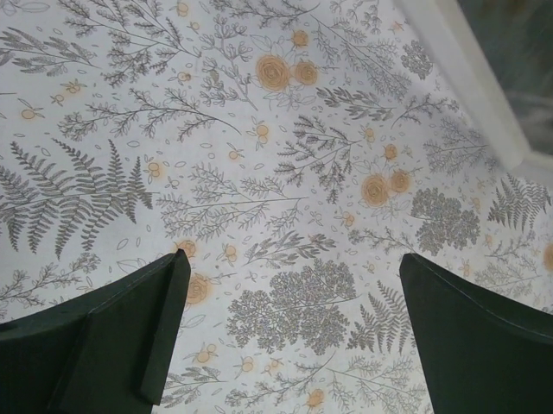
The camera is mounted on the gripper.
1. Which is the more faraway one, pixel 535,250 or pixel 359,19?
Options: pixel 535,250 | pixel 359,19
pixel 535,250
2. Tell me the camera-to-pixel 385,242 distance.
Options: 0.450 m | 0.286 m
0.450 m
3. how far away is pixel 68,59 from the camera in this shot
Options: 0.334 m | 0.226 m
0.334 m
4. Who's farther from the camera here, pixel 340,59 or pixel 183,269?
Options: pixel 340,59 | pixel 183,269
pixel 340,59
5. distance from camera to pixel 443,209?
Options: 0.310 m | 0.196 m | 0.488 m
0.488 m
